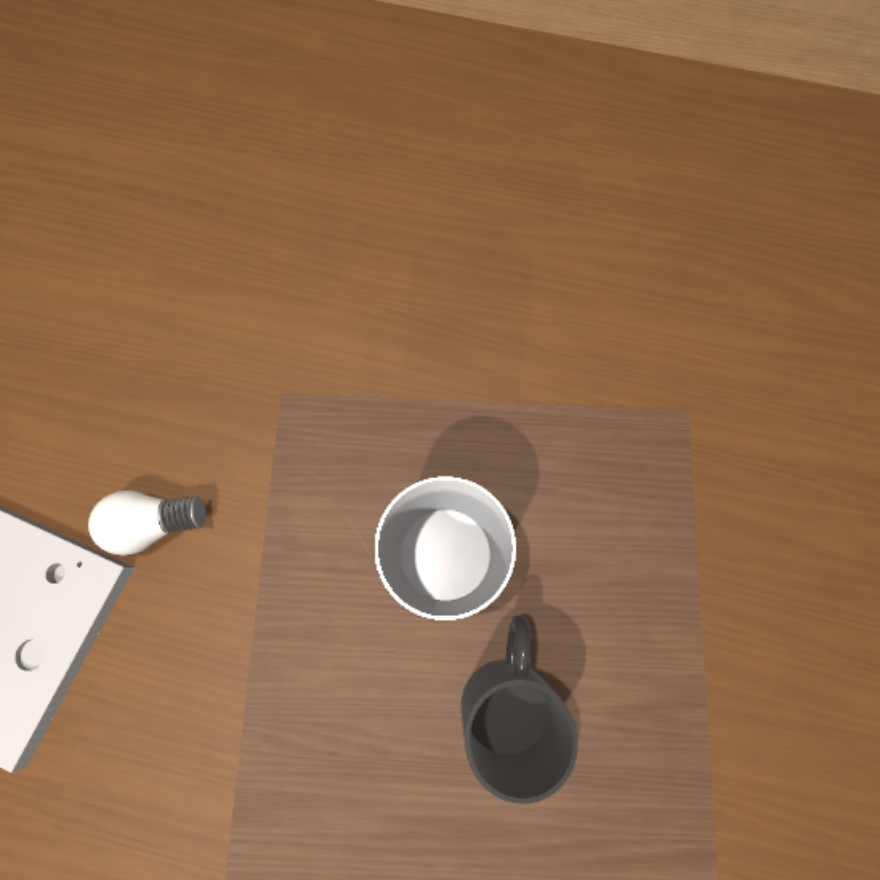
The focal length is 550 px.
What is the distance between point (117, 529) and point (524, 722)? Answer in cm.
33
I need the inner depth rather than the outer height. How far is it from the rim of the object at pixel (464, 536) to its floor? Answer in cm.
12
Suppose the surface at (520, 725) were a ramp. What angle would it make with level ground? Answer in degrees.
0
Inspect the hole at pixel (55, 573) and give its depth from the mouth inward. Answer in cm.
1
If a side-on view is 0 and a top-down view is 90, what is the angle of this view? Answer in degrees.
76
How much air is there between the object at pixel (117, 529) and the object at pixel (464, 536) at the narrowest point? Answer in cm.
15
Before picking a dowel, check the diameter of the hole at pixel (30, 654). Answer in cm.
2
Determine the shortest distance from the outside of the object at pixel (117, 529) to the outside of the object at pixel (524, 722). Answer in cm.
24
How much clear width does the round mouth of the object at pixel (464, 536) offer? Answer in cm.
8
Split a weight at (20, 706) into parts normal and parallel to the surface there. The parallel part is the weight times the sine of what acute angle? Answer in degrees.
0
